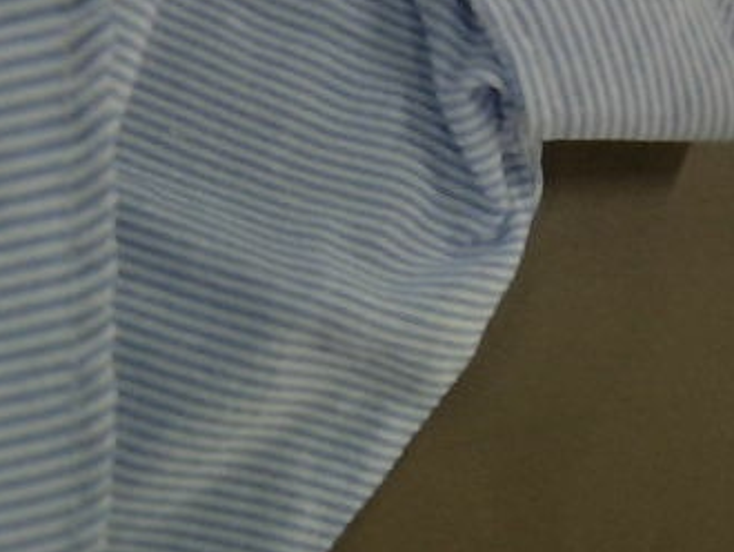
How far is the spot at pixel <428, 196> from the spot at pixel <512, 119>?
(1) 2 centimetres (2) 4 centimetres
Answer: (1) 2 centimetres
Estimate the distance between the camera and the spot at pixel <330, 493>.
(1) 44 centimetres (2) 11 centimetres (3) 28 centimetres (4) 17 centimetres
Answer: (4) 17 centimetres
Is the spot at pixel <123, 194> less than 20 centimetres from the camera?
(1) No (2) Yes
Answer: (2) Yes
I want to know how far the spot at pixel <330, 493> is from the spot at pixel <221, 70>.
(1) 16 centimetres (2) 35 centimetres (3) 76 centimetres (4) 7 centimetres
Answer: (4) 7 centimetres
